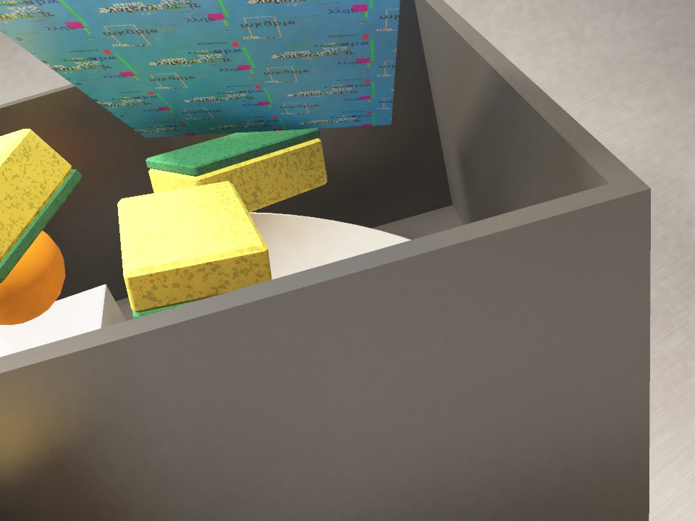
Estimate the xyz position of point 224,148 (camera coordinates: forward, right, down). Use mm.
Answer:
(403, -73, -66)

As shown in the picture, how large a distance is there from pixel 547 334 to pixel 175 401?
4.81 inches

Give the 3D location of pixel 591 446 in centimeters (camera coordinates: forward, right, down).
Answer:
(25.8, 9.2, 7.0)

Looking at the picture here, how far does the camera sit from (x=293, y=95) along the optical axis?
0.358 metres

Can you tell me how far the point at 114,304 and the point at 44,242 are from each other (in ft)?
0.201

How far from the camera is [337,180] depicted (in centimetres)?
50.8

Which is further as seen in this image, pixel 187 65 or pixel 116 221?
pixel 116 221

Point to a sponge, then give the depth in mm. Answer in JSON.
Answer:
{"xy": [246, 165], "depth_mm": 390}

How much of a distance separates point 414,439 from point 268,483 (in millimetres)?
55

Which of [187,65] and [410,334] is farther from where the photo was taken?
[187,65]

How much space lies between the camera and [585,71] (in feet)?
2.221

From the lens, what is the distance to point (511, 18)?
0.858 metres

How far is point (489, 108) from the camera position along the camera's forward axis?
12.89 inches

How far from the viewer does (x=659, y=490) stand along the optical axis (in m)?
0.305

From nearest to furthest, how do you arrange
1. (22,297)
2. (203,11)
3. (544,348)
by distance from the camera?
(544,348) < (203,11) < (22,297)

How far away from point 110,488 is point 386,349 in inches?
4.25

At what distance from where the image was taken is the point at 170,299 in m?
0.270

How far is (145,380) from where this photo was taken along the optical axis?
0.212m
